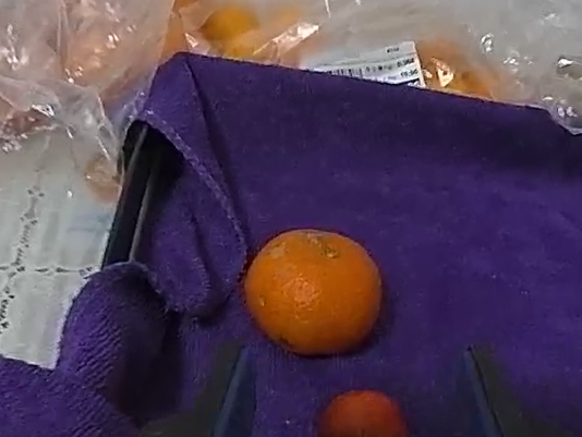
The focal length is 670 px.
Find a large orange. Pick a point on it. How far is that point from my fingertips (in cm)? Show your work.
Where the fingertips would meet: pixel (354, 366), depth ≈ 13.1 cm
Large orange: pixel (314, 289), depth ≈ 19.1 cm
Ahead = object depth - fingertip depth = 19.1 - 13.1 = 6.0 cm
Right of the fingertips ≈ -1.2 cm
Down from the fingertips ≈ -0.7 cm
Total distance = √(ahead² + right² + down²) = √(6.0² + (-1.2)² + (-0.7)²) = 6.2 cm
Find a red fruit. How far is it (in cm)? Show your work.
Location: (363, 432)
Edges: (317, 428), (407, 428)
Size in the image = 407 - 317 = 90 px
Physical size ≈ 2.3 cm
Depth = focal length × physical size / size in the image = 670 × 2.3 / 90 = 17.1 cm
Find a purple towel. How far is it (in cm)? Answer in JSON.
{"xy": [514, 234], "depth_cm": 27.8}
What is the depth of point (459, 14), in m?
0.323
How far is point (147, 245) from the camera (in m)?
0.198
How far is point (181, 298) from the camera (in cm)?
19.2
